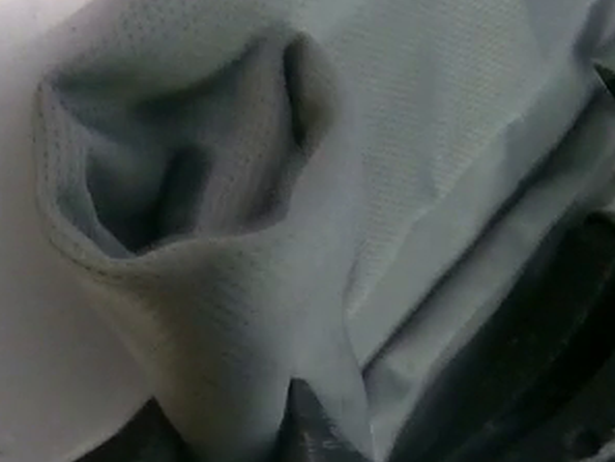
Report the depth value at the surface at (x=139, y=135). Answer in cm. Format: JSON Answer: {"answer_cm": 11.9}
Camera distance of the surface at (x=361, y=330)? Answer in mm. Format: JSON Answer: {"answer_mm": 180}
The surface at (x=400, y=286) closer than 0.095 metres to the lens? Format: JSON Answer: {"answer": false}
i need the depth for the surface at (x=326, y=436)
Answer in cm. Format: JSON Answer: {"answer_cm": 10.9}
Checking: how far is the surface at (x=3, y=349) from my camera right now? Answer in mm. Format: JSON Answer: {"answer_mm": 118}
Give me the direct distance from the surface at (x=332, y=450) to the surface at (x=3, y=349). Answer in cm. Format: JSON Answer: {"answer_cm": 5.2}
